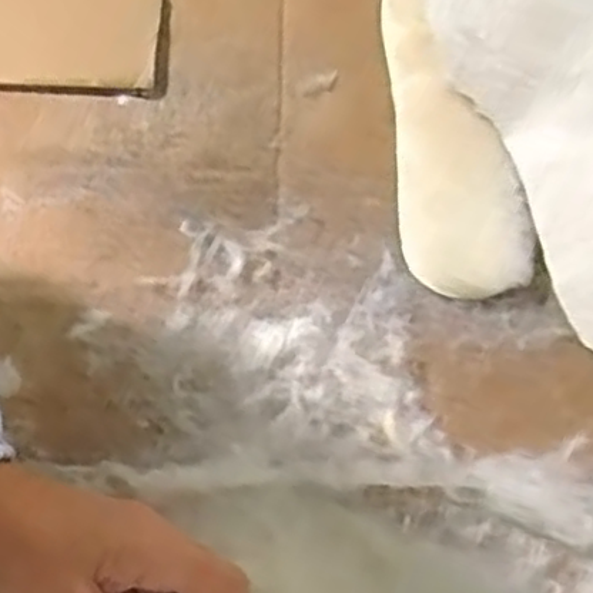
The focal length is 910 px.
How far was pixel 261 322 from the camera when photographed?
0.477m

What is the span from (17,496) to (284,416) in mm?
160

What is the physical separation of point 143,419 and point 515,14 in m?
0.293

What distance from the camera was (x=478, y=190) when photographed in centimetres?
50.4

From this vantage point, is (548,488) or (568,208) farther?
(568,208)

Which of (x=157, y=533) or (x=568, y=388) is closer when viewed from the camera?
(x=157, y=533)

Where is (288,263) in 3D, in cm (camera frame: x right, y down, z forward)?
(-0.5, -1.8, 49.4)

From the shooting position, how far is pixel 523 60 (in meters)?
0.501

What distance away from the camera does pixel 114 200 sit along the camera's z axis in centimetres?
49.9

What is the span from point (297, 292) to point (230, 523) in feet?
0.442

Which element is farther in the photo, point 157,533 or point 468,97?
point 468,97

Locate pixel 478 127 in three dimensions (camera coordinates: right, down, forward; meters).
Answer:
(0.098, -0.091, 0.507)

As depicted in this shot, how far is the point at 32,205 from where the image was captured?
49.9cm

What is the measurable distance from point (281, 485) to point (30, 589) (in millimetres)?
131

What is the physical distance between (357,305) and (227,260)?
7.4 cm

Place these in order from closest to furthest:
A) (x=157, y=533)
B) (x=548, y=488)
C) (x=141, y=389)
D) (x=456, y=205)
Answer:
(x=157, y=533)
(x=548, y=488)
(x=141, y=389)
(x=456, y=205)

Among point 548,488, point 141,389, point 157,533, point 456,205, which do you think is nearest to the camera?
point 157,533

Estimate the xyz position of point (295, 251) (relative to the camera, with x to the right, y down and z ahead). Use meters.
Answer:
(-0.001, -0.024, 0.497)

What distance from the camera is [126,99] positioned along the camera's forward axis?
522mm

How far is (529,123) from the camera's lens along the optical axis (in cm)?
49.5

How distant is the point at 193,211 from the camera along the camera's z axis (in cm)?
50.4

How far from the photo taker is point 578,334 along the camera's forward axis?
1.563 feet

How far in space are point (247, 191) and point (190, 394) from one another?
12.4cm
